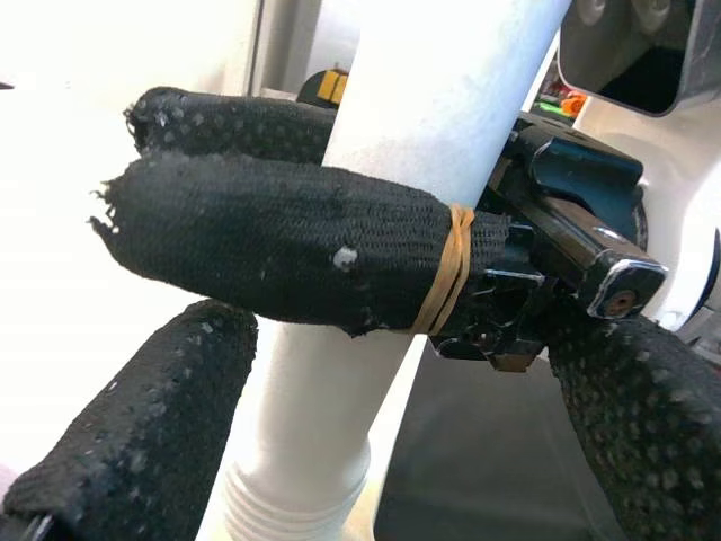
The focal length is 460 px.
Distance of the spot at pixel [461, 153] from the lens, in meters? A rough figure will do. about 0.08 m
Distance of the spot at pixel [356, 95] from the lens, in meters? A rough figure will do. about 0.08 m
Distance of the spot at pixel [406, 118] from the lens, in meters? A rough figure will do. about 0.07 m
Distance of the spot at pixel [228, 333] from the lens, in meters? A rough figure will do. about 0.08 m
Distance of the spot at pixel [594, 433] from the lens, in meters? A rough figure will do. about 0.08 m
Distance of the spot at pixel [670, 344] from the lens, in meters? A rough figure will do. about 0.07 m
